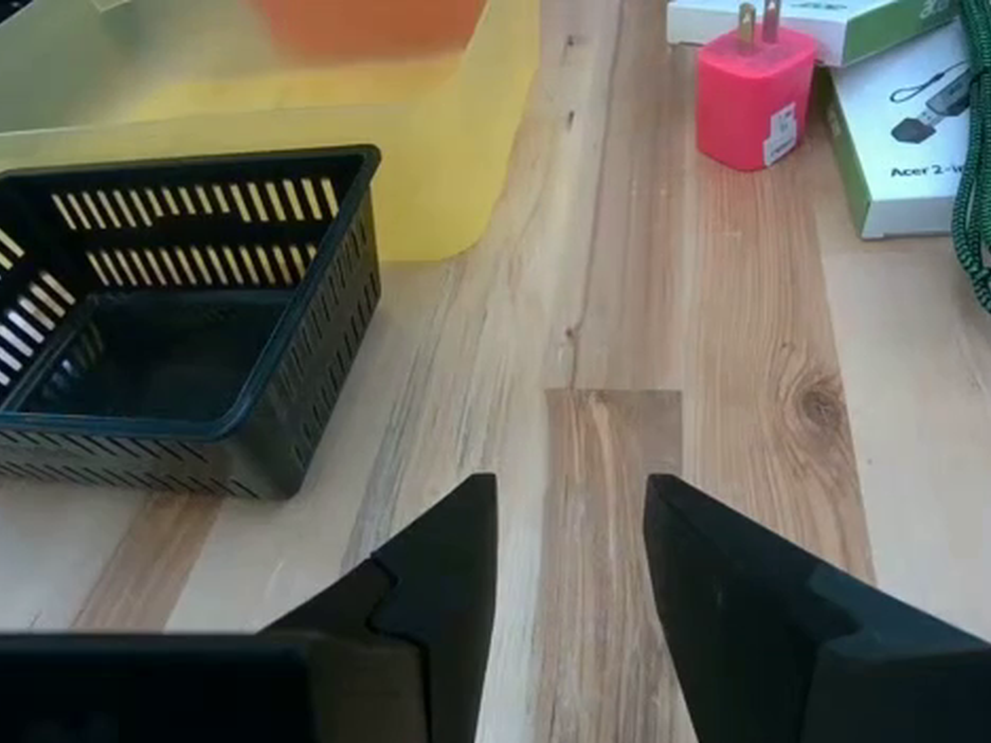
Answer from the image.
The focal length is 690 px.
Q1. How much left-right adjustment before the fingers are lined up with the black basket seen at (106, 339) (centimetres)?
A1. left 16.4

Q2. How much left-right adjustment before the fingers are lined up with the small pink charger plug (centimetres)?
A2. right 7.3

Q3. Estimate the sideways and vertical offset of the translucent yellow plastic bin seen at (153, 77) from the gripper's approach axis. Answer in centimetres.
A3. left 22.1, up 9.0

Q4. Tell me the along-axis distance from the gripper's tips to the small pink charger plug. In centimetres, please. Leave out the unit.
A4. 16.3

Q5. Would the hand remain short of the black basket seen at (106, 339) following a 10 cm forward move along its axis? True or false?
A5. True.

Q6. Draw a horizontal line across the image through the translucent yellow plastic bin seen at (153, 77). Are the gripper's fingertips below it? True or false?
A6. True.

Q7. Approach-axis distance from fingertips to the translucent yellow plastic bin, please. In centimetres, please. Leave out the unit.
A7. 33.7

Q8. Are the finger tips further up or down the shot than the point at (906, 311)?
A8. Down.

